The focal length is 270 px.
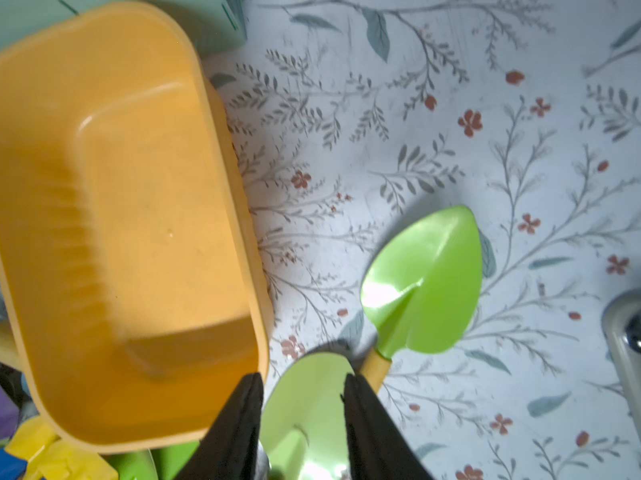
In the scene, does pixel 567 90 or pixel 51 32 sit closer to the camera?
pixel 51 32

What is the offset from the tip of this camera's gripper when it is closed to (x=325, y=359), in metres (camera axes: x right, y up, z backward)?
(0.008, -0.039, -0.120)

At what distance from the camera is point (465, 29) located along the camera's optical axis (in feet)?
0.659

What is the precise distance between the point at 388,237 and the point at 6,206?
0.278 m

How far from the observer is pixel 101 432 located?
6.84 inches

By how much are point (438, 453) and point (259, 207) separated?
0.234 meters

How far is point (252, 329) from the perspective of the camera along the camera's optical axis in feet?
0.725

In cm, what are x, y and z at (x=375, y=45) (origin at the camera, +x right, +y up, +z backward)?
(4.1, 13.9, -20.6)

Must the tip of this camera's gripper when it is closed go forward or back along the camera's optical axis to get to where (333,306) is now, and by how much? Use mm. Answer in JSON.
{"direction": "forward", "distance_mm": 124}

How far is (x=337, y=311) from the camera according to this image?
22.0 centimetres

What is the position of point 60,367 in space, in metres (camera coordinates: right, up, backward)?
(-0.183, -0.084, -0.180)

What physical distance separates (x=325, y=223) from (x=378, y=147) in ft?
0.225

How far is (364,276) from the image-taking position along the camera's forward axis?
218mm

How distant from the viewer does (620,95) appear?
0.197 meters

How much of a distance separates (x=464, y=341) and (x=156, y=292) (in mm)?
254

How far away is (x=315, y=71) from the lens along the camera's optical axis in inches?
8.27

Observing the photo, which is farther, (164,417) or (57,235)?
(57,235)

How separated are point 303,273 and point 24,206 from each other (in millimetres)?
211

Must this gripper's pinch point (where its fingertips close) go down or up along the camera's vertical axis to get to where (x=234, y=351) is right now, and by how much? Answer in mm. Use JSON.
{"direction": "down", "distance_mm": 37}

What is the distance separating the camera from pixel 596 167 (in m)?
0.202

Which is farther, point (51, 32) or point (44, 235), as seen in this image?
point (44, 235)

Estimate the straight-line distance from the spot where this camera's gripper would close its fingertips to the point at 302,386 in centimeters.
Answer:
13.5

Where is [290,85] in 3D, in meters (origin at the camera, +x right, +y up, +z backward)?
(-0.025, 0.115, -0.212)

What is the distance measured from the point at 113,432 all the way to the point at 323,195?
0.212m

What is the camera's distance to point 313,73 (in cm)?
21.0
